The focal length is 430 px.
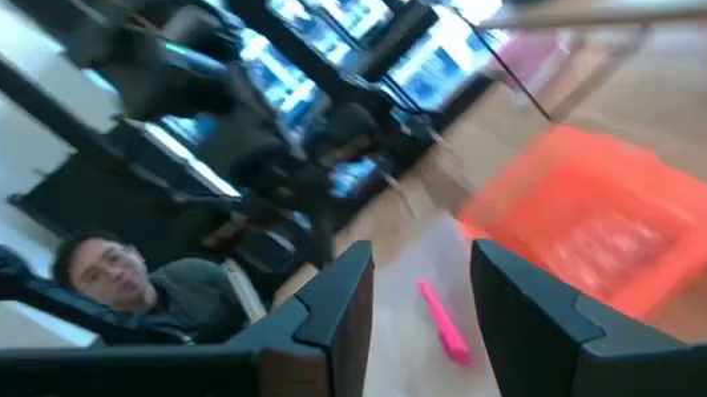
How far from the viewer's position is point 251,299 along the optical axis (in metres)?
0.78

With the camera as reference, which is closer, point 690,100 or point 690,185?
point 690,185

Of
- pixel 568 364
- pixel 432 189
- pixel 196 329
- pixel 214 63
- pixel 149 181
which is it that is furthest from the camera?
pixel 196 329

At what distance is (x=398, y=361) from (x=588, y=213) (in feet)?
0.68

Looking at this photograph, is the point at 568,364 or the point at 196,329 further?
the point at 196,329

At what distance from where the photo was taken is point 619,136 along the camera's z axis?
14.50 inches

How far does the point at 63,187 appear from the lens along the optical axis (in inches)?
66.08

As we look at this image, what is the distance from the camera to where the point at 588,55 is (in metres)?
0.52

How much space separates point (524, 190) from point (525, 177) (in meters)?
0.01

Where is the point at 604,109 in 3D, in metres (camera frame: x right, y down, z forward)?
(0.255, -0.091, 0.413)

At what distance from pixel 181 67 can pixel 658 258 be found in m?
0.34

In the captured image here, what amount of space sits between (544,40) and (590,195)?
1.332 feet

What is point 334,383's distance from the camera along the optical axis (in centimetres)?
6.3

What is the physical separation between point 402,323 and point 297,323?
0.37m

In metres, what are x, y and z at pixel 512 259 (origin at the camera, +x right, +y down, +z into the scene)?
(0.034, 0.013, 0.089)

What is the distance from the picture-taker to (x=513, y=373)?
0.08m

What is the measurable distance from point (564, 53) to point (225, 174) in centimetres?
49.2

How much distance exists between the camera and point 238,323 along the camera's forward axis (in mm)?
887

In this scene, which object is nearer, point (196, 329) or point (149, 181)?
point (149, 181)

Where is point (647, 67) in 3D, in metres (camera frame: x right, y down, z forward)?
(0.293, -0.131, 0.397)

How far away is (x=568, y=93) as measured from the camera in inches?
19.42

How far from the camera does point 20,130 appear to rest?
1.95 meters

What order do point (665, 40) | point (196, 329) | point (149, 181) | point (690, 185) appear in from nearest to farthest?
point (690, 185), point (665, 40), point (149, 181), point (196, 329)
